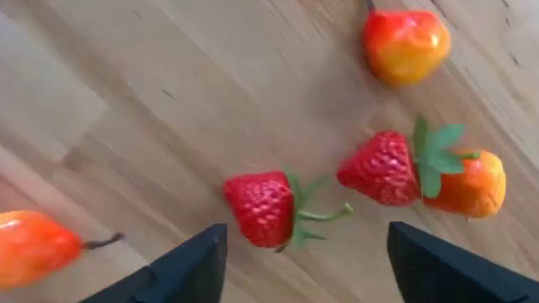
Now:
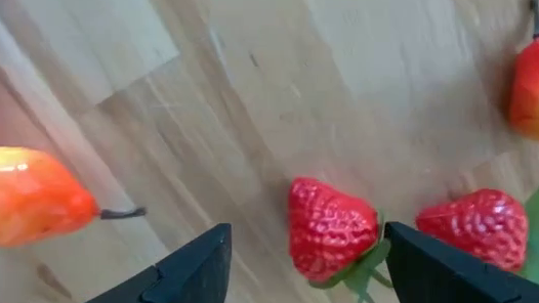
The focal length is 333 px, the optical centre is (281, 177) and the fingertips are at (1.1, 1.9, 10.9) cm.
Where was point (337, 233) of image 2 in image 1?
[260, 202]
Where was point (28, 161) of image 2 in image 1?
[16, 218]
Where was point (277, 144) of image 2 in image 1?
[207, 151]
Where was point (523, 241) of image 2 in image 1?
[407, 161]
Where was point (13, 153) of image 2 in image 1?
[4, 215]
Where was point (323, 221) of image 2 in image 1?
[250, 199]
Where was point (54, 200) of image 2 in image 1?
[43, 243]
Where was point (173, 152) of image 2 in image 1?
[129, 181]
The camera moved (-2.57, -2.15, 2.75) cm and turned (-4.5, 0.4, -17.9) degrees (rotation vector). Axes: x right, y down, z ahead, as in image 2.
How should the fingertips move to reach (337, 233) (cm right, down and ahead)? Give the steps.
In image 1: (260, 202)
Lens distortion: small
With the camera's turn undone = (260, 202) rotated by (4.5, -0.4, 17.9) degrees = (255, 168)
Parallax in x = 255 - 337 = -82 px
Pixels from centre = 255 - 281 = -26 px
Depth = (focal length * move right - pixels from centre * move ahead) / parallax = (333 * (-2.57) - (-26) * 2.75) / (-82) = (-855.81 - (-71.5)) / (-82) = -784.31 / (-82) = 9.6 cm
Right of the camera = (x - centre x) * depth / focal length = (337 - 281) * 9.6 / 333 = 1.6 cm
Down from the camera = (y - centre y) * depth / focal length = (233 - 177) * 9.6 / 333 = 1.6 cm
Offset = (right, down, depth) - fingertips = (1.6, 1.6, 9.6) - (1.1, 1.9, 10.9) = (0.5, -0.3, -1.3) cm
Would closing now pinch that exact spot? yes
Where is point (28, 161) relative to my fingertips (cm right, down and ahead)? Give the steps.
In image 1: (16, 218)
Lens distortion: small
With the camera's turn undone = (16, 218) rotated by (4.5, -0.4, 17.9) degrees = (16, 108)
Parallax in y = 108 - 161 = -53 px
Pixels from centre = 108 - 177 = -69 px
Depth = (focal length * move down - pixels from centre * move ahead) / parallax = (333 * (-2.15) - (-69) * 2.75) / (-53) = (-715.95 - (-189.75)) / (-53) = -526.2 / (-53) = 9.9 cm
Right of the camera: about -7.7 cm
Down from the camera: about -0.5 cm
Offset = (right, down, depth) - fingertips = (-7.7, -0.5, 9.9) - (1.1, 1.9, 10.9) = (-8.8, -2.4, -1.0) cm
Would closing now pinch that exact spot? no
